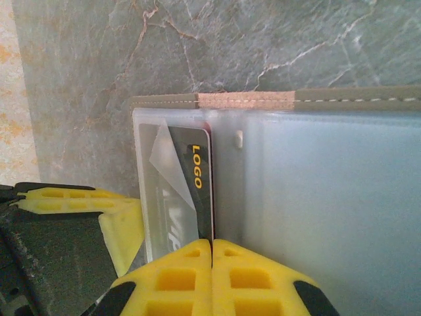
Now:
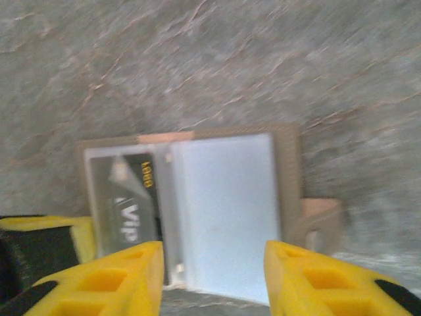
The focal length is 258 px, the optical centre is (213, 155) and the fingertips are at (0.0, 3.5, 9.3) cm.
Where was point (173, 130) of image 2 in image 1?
[249, 78]
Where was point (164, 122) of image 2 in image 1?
[236, 60]
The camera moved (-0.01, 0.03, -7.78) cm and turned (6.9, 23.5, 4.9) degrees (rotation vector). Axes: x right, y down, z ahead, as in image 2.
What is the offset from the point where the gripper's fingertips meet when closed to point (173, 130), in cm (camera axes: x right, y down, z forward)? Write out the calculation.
In image 1: (249, 78)
Lens distortion: small
Corrected for the turn = (249, 78) rotated by (-6.9, -23.5, -4.9) degrees = (136, 111)
Disparity in x = 136 − 173 = -37 px
Pixels from centre = 136 − 213 = -77 px
Depth = (focal length × move right − pixels from centre × move ahead) ÷ disparity = (258 × (-0.01) − (-77) × (-7.78)) ÷ (-37) = (-2.58 − 599.06) ÷ (-37) = -601.64 ÷ (-37) = 16.3 cm
Right of the camera = (x − centre x) × depth ÷ focal length = (173 − 213) × 16.3 ÷ 258 = -2.5 cm
Down from the camera = (y − centre y) × depth ÷ focal length = (130 − 155) × 16.3 ÷ 258 = -1.6 cm
Offset = (right, down, depth) − fingertips = (-2.5, -1.6, 16.3) − (0.0, 3.5, 9.3) = (-2.5, -5.1, 7.0) cm
Between the fingers? no
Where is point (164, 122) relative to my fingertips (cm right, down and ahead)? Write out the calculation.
In image 1: (236, 60)
Lens distortion: small
Corrected for the turn = (236, 60) rotated by (-6.9, -23.5, -4.9) degrees = (121, 93)
Disparity in x = 121 − 164 = -43 px
Pixels from centre = 121 − 213 = -92 px
Depth = (focal length × move right − pixels from centre × move ahead) ÷ disparity = (258 × (-0.01) − (-92) × (-7.78)) ÷ (-43) = (-2.58 − 715.76) ÷ (-43) = -718.34 ÷ (-43) = 16.7 cm
Right of the camera = (x − centre x) × depth ÷ focal length = (164 − 213) × 16.7 ÷ 258 = -3.2 cm
Down from the camera = (y − centre y) × depth ÷ focal length = (122 − 155) × 16.7 ÷ 258 = -2.1 cm
Offset = (right, down, depth) − fingertips = (-3.2, -2.1, 16.7) − (0.0, 3.5, 9.3) = (-3.2, -5.6, 7.4) cm
Between the fingers? no
